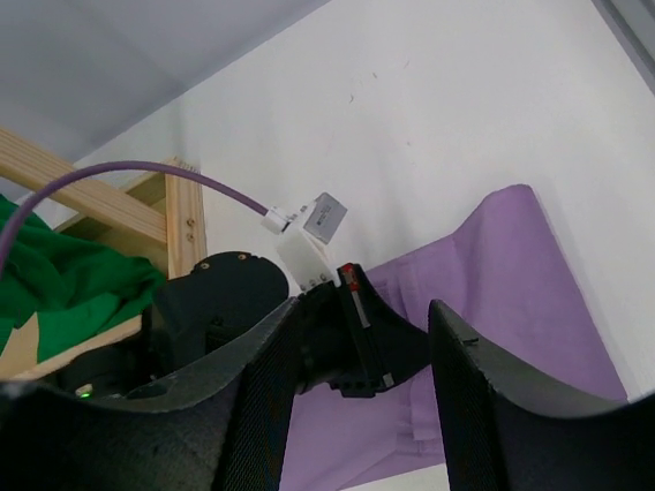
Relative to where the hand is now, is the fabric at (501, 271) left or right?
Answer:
right
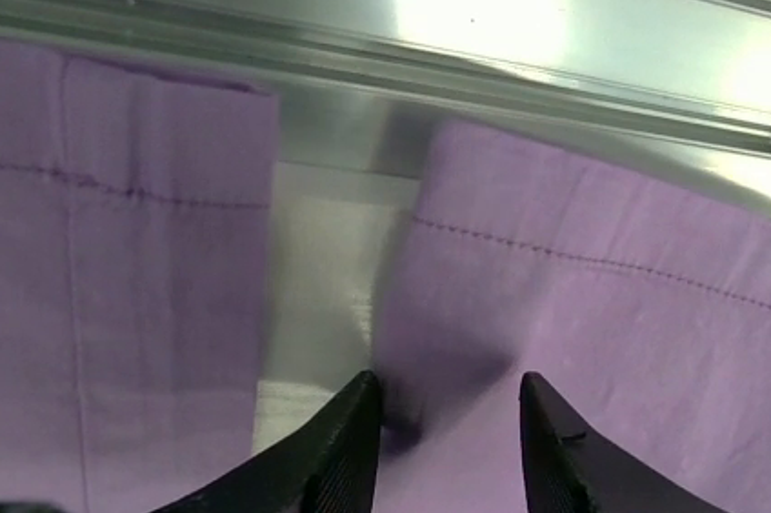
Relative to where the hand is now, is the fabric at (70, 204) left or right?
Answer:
left
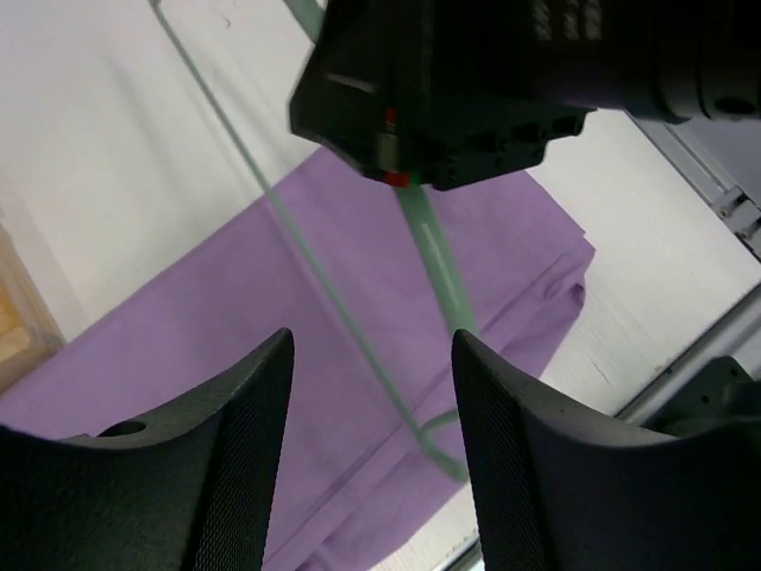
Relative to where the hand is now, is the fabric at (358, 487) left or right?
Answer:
left
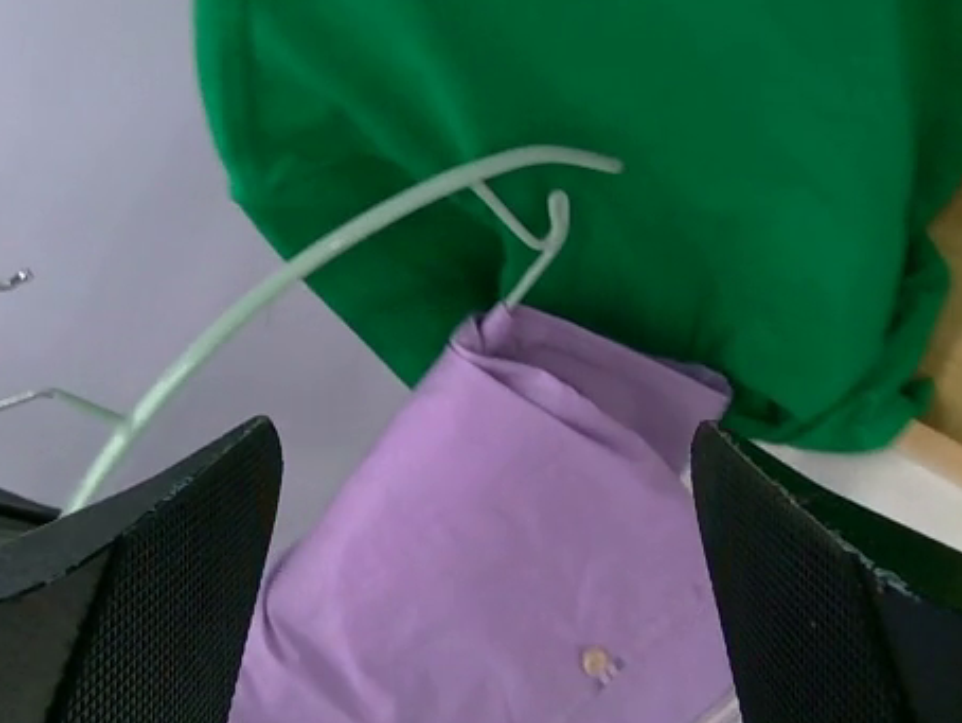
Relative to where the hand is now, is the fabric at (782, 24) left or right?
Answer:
right
